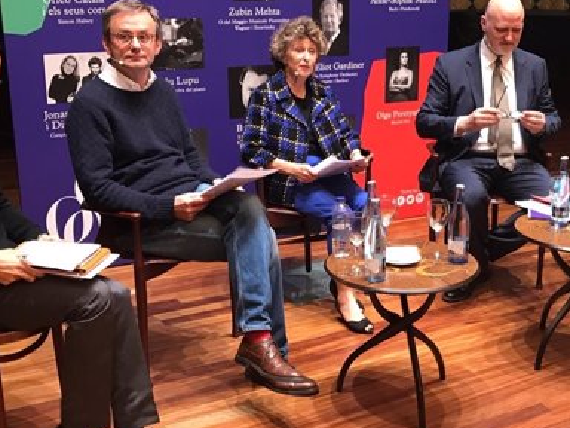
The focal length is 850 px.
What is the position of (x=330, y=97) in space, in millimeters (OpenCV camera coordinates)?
(204, -522, 3781)

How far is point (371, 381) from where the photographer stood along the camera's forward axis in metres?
3.16

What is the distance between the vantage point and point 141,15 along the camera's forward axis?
3.01 meters

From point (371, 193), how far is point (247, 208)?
0.46m

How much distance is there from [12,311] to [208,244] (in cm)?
89

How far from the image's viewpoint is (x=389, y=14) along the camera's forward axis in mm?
4675

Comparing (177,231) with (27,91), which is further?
(27,91)

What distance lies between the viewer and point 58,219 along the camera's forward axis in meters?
4.13

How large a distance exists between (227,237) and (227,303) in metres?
0.91

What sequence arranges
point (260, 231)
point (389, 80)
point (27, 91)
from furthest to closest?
point (389, 80)
point (27, 91)
point (260, 231)

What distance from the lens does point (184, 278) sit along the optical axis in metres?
4.30

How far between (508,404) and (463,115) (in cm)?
148

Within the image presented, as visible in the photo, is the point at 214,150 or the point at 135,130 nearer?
the point at 135,130

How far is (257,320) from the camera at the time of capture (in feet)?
10.0

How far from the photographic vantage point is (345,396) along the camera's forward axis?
3056 millimetres

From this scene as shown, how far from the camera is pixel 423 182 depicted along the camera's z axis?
13.2ft

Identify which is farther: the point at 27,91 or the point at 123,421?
the point at 27,91

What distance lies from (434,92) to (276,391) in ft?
5.48

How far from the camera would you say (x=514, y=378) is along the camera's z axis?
3.17 m

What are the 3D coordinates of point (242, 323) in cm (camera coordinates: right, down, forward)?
(-15, 39, 305)

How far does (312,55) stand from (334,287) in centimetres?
106

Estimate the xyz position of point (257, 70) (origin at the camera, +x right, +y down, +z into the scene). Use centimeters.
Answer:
(-14, -74, 440)

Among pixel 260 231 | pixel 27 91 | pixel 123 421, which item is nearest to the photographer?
pixel 123 421
